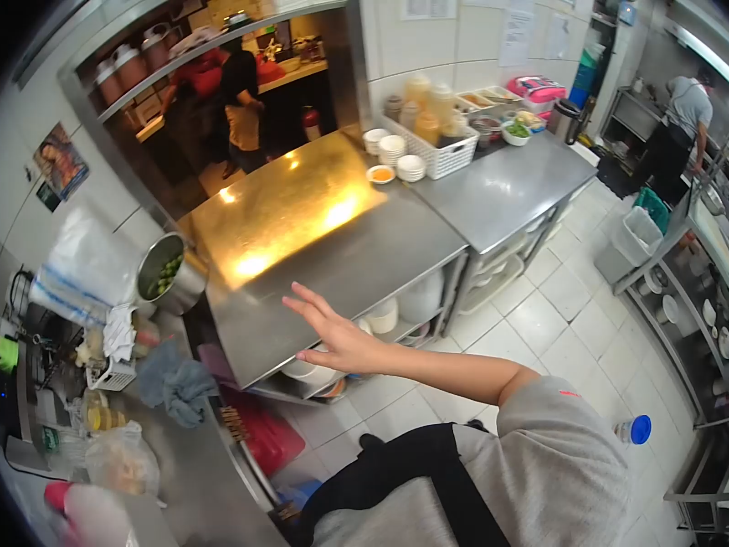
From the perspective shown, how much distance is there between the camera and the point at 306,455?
1135 millimetres

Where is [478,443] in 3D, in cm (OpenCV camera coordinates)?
(9.9, 15.1, 20.0)

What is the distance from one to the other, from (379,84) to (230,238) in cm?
61.5

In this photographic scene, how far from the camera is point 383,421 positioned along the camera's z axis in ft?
3.770

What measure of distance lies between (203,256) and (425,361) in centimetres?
66.2

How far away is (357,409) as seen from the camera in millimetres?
1189

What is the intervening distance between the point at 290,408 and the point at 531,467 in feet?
4.126

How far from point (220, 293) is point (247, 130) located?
1.471m

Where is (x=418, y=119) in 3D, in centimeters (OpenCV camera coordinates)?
(13.4, -40.9, 65.1)

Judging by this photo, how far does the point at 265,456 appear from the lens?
757mm

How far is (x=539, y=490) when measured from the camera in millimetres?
114

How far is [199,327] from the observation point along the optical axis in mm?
957

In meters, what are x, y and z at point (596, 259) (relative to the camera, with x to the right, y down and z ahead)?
(1.438, -0.105, 1.304)

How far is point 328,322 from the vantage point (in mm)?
336

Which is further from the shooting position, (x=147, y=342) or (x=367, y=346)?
(x=147, y=342)

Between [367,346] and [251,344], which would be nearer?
[367,346]

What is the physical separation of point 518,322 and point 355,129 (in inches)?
47.46

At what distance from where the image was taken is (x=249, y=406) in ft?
3.221

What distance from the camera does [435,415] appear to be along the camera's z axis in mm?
1129

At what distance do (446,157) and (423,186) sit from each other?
10.8 centimetres
